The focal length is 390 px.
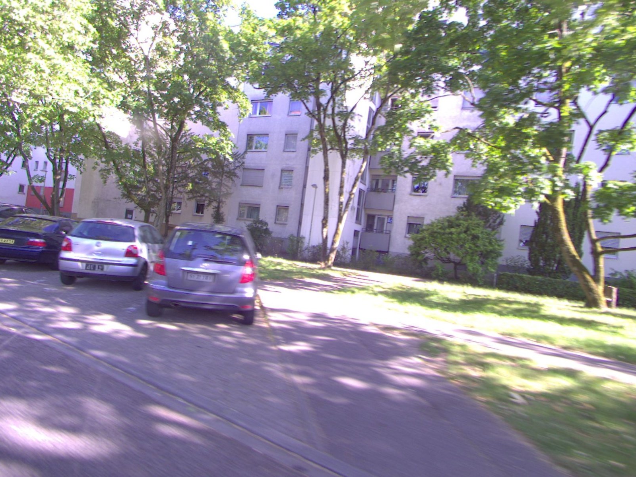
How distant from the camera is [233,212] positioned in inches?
1294

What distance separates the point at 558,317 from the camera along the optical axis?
438 inches

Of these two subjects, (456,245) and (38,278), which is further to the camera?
(456,245)

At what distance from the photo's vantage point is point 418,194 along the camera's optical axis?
26407 mm

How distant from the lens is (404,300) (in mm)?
11341

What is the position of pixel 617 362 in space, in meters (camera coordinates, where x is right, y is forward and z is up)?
(5.36, 6.94, -2.13)

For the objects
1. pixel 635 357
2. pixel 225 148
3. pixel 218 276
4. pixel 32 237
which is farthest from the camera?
pixel 225 148

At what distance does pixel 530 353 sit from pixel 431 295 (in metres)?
6.47

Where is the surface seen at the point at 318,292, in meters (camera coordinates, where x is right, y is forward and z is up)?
(0.04, 11.00, -1.46)

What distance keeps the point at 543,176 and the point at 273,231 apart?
76.9ft

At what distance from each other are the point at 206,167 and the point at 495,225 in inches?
786

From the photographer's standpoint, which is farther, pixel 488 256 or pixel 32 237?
pixel 488 256

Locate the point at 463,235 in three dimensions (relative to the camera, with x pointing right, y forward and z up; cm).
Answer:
(741, 1997, 12)

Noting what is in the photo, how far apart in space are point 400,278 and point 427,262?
18.9ft

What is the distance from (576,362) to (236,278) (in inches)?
227

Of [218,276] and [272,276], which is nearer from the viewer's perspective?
[218,276]

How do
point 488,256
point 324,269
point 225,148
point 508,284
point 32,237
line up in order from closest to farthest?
point 32,237, point 324,269, point 508,284, point 488,256, point 225,148

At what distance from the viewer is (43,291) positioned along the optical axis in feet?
24.1

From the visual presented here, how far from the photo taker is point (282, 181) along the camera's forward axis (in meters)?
31.2

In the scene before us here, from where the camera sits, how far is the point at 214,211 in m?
33.7

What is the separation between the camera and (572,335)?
8.47m

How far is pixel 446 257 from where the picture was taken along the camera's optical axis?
25.1 m

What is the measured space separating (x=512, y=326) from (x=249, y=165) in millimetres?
26810
